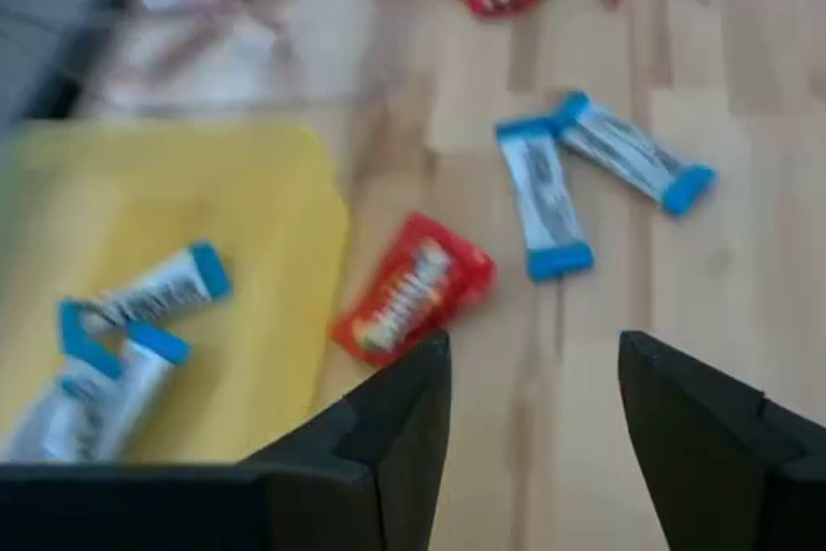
L/R of the yellow bin @ [97, 194] w.r.t. gripper	Left.
gripper lateral delta to the red packet @ [435, 277]	Left 3.7 centimeters.
